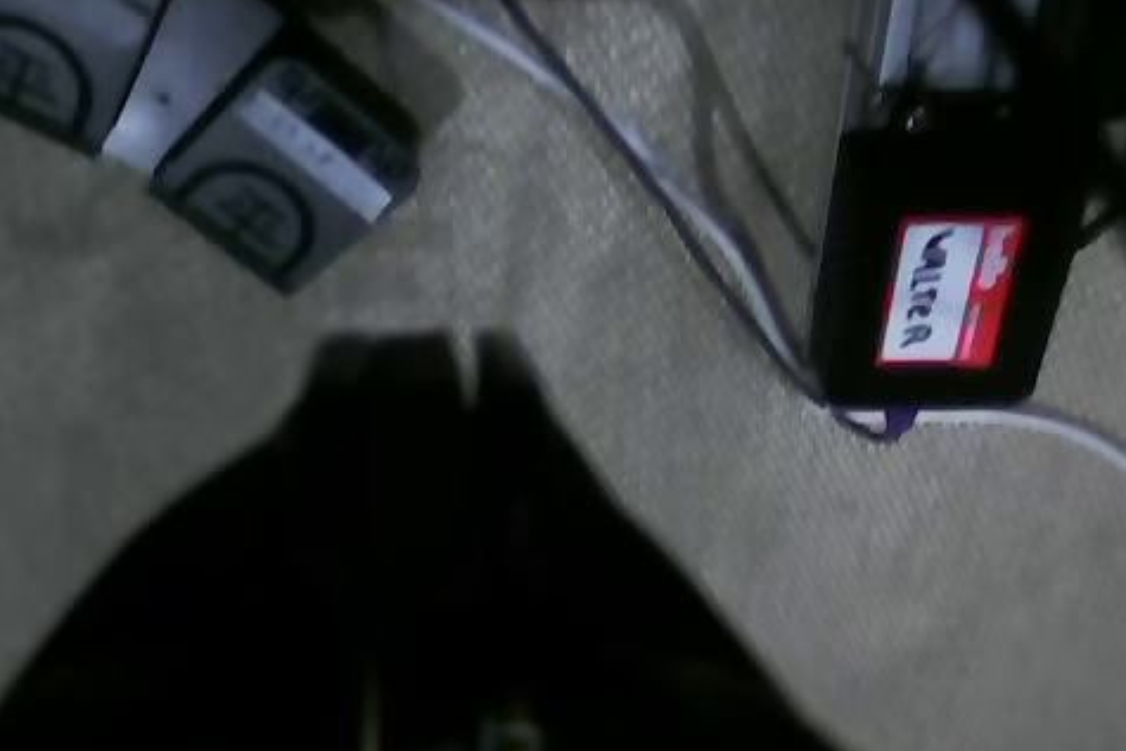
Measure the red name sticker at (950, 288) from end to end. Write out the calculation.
Real size ≈ 6.5 cm
Edge pixels: (936, 366), (964, 219)
Size in pixels = √((964 − 936)² + (366 − 219)²) = 150 px
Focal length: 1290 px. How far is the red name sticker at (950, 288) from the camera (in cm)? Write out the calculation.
Distance = focal length × real size / size in pixels = 1290 × 6.5 / 150 = 55.9 cm
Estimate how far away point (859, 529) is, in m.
0.68
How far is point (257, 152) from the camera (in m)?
0.54
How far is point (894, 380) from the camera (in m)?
0.57
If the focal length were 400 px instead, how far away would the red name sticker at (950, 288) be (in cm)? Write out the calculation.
Distance = focal length × real size / size in pixels = 400 × 6.5 / 150 = 17.3 cm
